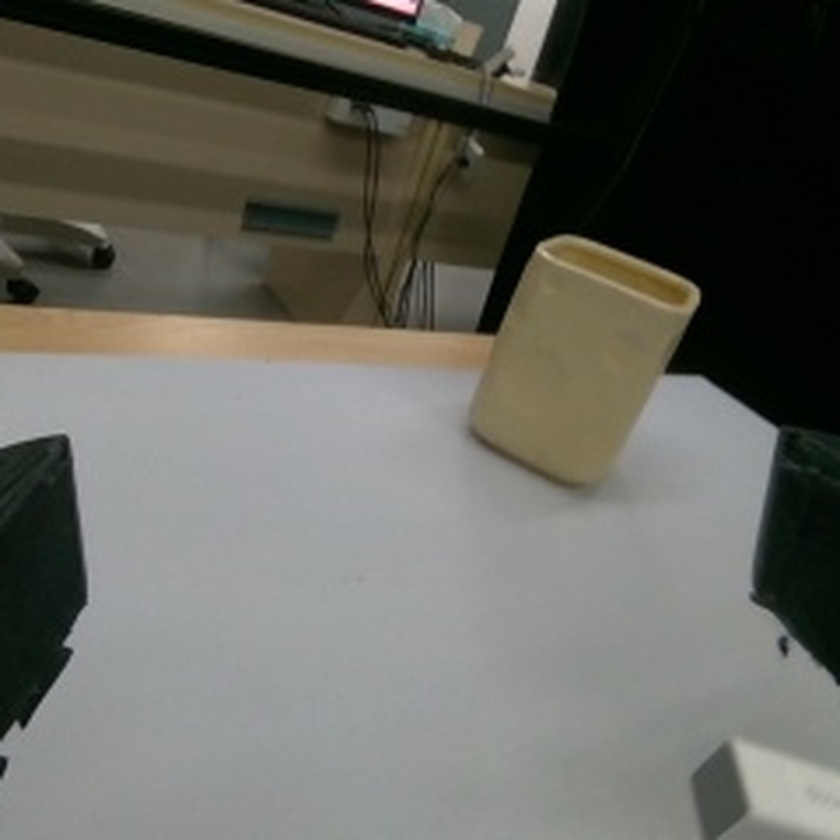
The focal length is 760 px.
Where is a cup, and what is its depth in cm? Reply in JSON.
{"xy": [600, 313], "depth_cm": 36.2}
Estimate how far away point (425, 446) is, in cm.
40.4
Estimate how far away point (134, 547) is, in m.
0.28
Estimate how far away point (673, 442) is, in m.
0.50
